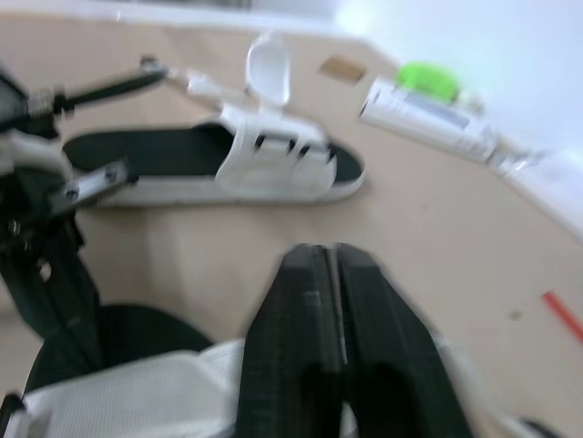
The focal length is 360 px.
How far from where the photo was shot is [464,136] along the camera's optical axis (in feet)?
1.585

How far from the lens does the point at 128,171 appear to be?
0.183 meters

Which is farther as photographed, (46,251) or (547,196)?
(547,196)

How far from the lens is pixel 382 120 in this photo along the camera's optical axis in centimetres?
49.4

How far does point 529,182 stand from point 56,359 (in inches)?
21.42

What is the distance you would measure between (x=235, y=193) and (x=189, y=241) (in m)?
0.056

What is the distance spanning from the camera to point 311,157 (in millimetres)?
297

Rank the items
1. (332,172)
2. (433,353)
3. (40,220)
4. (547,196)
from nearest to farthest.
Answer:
(433,353) → (40,220) → (332,172) → (547,196)

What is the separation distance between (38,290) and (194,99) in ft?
0.975

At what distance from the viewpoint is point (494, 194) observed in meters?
0.445

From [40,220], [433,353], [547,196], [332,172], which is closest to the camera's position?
[433,353]

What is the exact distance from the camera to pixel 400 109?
482 millimetres

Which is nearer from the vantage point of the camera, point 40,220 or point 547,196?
point 40,220

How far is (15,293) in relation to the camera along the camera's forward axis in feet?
0.553

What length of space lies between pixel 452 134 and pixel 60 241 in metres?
0.472

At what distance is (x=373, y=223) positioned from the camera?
0.338 meters

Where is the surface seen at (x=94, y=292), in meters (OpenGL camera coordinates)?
(-0.108, -0.039, -0.192)

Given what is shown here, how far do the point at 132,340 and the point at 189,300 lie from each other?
0.169 ft

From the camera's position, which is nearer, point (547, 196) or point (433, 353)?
point (433, 353)

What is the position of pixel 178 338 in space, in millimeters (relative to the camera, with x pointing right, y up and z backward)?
(-64, -65, -197)

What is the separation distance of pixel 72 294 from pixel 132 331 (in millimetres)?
37

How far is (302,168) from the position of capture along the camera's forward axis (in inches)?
11.88

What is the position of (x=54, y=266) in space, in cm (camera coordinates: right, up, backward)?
(-12.0, -2.3, -17.7)
